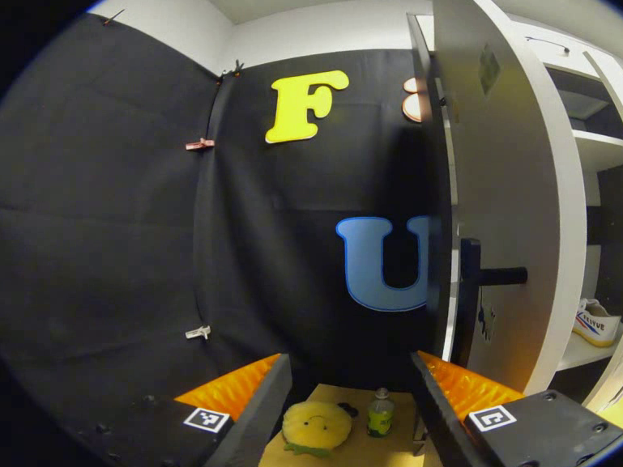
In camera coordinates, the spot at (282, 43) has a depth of 84.7 centimetres.
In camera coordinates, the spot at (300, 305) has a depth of 79.5 centimetres.
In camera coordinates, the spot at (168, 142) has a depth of 68.4 centimetres.
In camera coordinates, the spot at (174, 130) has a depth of 69.7 centimetres.
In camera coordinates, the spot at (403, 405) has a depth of 58.3 centimetres.
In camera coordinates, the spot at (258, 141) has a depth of 81.6 centimetres.
